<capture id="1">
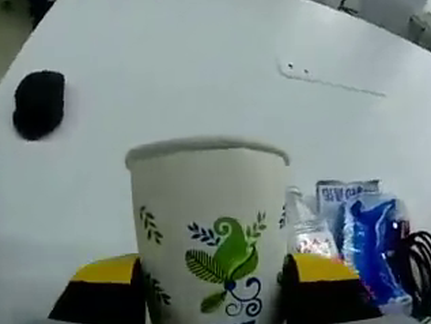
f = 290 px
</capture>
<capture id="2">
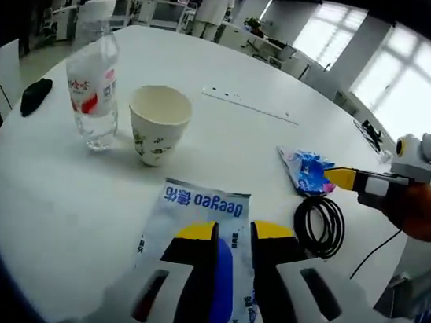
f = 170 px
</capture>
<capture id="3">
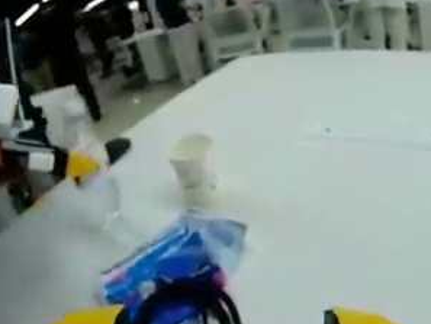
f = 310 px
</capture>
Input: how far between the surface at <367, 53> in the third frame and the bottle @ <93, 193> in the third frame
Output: 90.6 centimeters
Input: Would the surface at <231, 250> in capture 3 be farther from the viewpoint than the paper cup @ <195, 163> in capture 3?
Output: no
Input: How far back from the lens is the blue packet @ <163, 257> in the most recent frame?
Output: 31.7 centimeters
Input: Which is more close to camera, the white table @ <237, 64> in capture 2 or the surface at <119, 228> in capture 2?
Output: the surface at <119, 228> in capture 2
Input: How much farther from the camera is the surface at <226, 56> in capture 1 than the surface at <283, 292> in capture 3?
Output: 19.4 centimeters
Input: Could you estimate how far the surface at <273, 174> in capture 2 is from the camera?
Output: 26.9 centimeters
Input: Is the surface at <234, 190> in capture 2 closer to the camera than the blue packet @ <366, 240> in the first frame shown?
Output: yes
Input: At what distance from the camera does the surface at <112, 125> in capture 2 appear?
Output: 17.2 centimeters
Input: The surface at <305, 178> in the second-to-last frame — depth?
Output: 27.1 centimeters
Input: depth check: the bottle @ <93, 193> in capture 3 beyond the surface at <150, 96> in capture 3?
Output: no
